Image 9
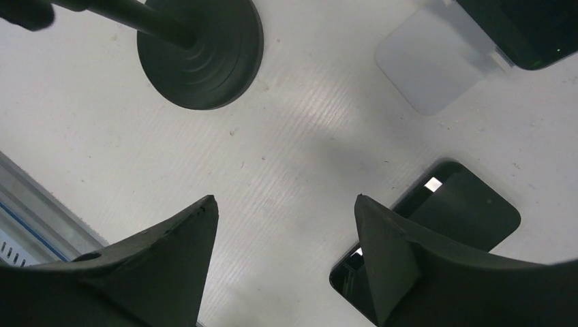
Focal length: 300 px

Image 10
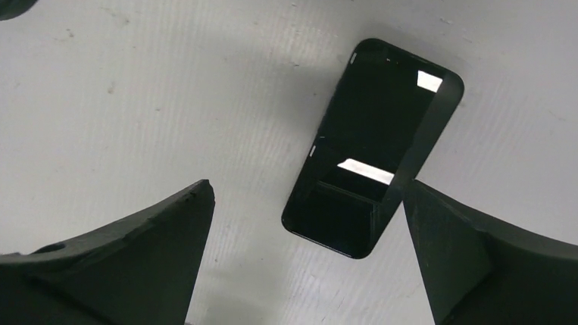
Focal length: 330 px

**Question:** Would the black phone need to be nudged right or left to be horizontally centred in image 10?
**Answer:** Left

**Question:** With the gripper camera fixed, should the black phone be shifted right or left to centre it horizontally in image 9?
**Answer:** Left

